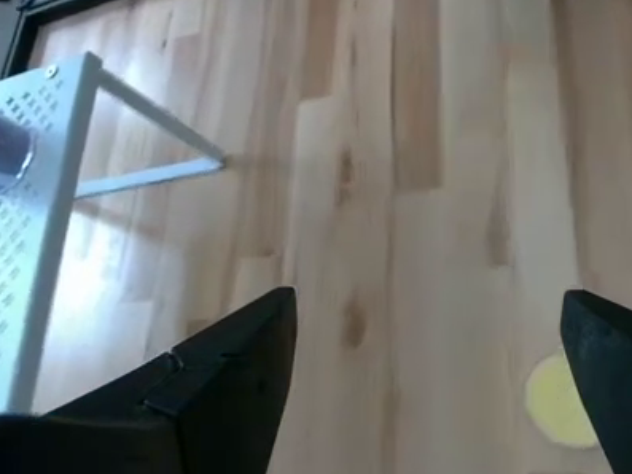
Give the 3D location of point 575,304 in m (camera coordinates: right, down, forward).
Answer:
(0.051, 0.013, 0.095)

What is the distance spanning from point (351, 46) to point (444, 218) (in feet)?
0.64

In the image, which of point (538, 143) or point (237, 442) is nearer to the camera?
point (237, 442)

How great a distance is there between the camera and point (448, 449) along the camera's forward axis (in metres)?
0.32

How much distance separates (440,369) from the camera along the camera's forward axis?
0.34 m

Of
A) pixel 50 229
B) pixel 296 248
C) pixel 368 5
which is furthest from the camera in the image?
pixel 368 5

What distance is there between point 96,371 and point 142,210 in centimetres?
15.2

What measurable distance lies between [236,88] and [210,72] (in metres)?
0.04

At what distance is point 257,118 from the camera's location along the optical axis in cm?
49.1

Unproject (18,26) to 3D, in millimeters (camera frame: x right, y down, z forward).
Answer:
(-390, -280, 729)

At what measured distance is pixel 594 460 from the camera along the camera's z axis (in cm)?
27.9

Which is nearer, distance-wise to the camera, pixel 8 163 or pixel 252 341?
pixel 252 341

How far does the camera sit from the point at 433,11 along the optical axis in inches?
17.09

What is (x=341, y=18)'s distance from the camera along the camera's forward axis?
18.96 inches

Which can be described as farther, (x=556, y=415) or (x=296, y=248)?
(x=296, y=248)

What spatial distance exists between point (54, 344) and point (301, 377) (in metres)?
0.27

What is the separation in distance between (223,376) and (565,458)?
0.946 ft

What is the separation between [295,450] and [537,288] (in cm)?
20.3

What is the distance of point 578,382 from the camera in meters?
0.09

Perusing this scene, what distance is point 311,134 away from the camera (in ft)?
1.49

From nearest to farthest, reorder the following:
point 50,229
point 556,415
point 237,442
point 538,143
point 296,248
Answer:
point 237,442 < point 556,415 < point 50,229 < point 538,143 < point 296,248

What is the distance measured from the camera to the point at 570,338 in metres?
0.10

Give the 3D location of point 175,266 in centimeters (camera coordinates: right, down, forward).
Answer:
(-12.3, 2.6, 48.0)
